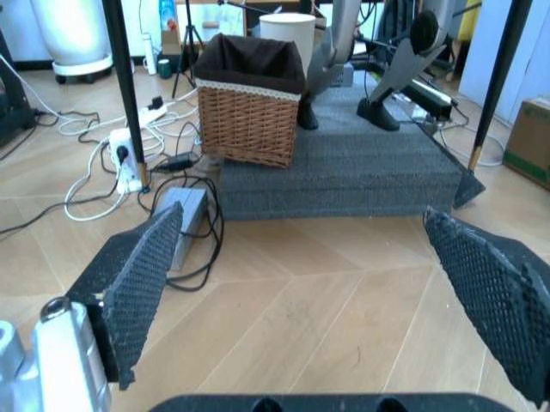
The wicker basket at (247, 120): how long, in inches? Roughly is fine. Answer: approx. 11 inches
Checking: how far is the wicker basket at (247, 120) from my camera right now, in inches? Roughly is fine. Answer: approx. 33 inches
